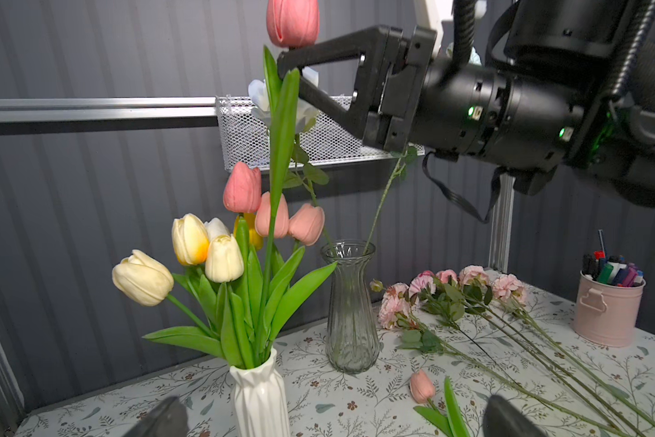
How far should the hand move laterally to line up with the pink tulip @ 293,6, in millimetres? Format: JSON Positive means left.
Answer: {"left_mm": 25}
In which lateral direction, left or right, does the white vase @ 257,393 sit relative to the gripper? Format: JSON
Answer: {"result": "left"}
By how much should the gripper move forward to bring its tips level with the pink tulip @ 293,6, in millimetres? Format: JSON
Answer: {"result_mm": 186}
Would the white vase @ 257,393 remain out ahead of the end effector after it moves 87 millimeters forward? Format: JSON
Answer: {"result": true}
